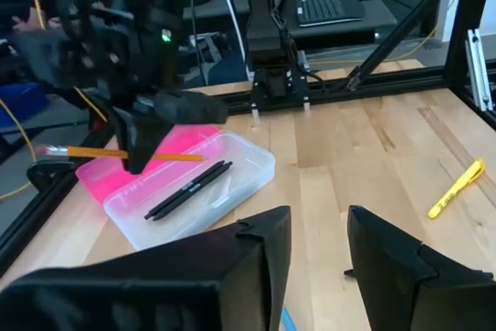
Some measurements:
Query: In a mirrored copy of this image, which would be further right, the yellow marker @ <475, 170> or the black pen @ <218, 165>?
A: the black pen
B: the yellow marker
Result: A
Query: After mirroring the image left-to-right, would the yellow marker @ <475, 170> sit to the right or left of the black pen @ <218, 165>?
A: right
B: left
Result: B
